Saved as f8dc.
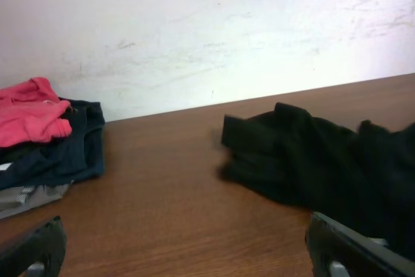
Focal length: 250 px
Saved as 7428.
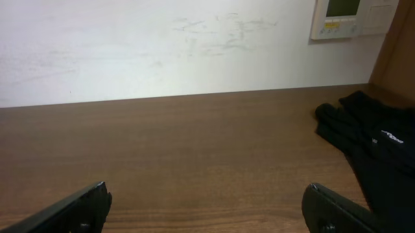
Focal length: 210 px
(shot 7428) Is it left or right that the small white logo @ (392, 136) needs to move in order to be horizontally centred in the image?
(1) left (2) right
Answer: 1
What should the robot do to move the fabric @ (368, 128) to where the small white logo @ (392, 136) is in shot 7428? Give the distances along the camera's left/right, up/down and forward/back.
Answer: 1.4 centimetres to the right, 1.3 centimetres down, 3.8 centimetres back.
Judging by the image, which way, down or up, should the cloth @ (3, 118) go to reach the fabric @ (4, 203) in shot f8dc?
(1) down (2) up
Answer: 1
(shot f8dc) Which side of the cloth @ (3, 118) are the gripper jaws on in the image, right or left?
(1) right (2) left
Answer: 1
